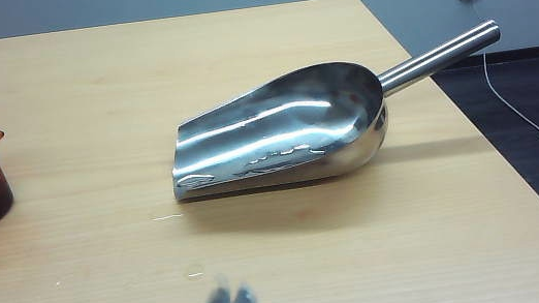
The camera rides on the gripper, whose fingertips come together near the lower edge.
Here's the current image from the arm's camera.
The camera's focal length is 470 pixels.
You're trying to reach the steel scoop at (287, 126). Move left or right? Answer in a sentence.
From the hand's current position, the steel scoop at (287, 126) is to the right.
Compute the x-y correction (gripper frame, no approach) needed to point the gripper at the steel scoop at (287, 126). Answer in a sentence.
The alignment correction needed for the steel scoop at (287, 126) in the tool frame is 1.2 centimeters right and 11.9 centimeters down.
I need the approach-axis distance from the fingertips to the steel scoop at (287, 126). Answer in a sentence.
Along the gripper's pointing direction, the steel scoop at (287, 126) lies ahead of the fingertips by 24.7 centimeters.
